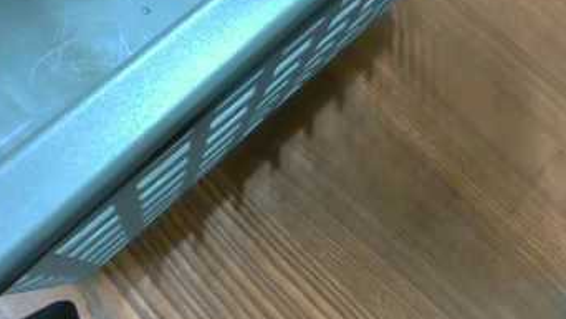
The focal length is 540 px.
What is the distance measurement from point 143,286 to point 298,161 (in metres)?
0.133

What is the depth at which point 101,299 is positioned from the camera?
35.0 cm

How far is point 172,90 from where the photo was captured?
101 millimetres

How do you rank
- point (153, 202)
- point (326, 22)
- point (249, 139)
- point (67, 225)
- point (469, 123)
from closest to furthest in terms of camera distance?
1. point (67, 225)
2. point (326, 22)
3. point (153, 202)
4. point (249, 139)
5. point (469, 123)

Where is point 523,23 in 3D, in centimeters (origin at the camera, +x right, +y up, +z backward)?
(22.5, 12.7, -47.4)

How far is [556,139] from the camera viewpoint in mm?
439

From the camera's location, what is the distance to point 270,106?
32.5cm

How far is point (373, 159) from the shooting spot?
40.7 centimetres

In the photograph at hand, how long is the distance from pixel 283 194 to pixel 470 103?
17.9 centimetres

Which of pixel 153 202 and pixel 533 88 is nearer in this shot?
pixel 153 202

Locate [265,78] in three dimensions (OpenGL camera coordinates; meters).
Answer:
(-0.007, 0.034, -0.225)

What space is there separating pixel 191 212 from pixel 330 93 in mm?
138

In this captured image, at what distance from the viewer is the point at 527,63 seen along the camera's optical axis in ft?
1.507

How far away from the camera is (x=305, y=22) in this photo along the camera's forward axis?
0.115 m

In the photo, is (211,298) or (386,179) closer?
(211,298)

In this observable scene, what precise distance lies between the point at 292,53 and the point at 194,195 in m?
0.177

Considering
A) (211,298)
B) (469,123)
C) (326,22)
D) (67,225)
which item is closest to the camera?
(67,225)

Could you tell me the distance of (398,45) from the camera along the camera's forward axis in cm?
44.3

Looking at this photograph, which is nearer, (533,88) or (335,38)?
(335,38)

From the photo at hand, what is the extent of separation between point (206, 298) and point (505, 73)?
0.310 m

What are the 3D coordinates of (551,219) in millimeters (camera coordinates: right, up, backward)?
(219, -49, -413)

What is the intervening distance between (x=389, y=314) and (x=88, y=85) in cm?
25.3

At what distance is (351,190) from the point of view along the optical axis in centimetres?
39.6
